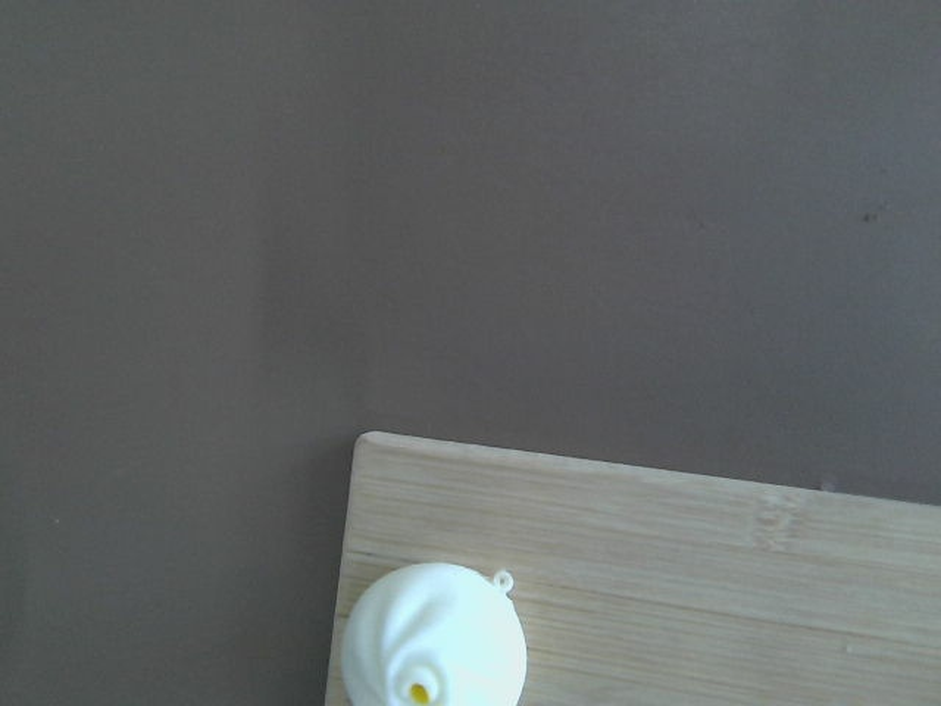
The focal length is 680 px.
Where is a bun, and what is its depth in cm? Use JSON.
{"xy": [438, 640], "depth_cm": 20.4}
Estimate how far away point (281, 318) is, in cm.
26.5
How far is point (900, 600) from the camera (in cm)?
21.6
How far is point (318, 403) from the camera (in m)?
0.26
